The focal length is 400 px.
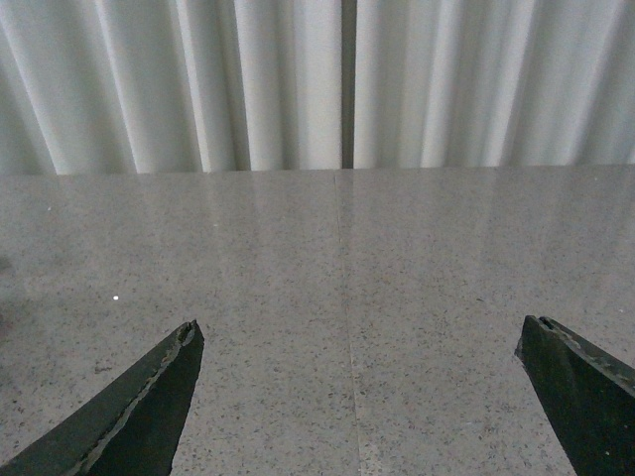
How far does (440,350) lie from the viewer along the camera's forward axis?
0.30 meters

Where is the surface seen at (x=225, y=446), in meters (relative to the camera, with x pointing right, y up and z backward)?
(-0.056, -0.124, -0.239)

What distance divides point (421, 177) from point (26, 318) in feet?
1.75

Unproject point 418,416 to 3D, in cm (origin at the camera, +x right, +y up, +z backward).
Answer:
(6.5, -11.3, -25.5)

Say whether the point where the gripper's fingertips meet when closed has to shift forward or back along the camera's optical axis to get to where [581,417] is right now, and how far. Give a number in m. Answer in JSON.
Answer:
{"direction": "back", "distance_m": 0.020}

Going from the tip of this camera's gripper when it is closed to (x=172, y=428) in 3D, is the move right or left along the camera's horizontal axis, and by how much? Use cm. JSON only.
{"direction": "left", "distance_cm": 3.9}

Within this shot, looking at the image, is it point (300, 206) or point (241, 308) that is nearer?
point (241, 308)

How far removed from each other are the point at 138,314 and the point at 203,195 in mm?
262

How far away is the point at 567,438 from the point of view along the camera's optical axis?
85 mm

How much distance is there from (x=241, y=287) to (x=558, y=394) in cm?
31.9

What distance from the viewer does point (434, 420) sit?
0.829ft

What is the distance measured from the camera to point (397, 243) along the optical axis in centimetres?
44.6

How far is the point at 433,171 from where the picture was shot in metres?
0.65

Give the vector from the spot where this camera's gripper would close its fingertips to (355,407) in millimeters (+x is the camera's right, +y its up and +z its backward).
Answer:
(17, -87, -161)

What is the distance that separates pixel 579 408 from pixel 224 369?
250 millimetres

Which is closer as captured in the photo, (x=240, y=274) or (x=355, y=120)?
(x=240, y=274)

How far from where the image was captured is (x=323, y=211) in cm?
52.1

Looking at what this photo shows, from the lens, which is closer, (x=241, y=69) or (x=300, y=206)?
(x=300, y=206)

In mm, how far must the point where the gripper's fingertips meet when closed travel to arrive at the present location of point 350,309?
251

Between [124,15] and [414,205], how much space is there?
0.49 metres

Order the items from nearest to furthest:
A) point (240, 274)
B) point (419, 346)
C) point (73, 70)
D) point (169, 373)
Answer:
point (169, 373) → point (419, 346) → point (240, 274) → point (73, 70)

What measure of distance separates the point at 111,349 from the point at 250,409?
0.423 feet

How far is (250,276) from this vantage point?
1.293 feet

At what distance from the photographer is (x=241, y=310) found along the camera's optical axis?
1.143 ft

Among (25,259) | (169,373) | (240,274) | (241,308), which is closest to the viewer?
(169,373)

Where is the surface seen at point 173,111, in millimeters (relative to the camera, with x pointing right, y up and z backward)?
(-240, 218, -651)

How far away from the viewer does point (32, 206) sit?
0.55 metres
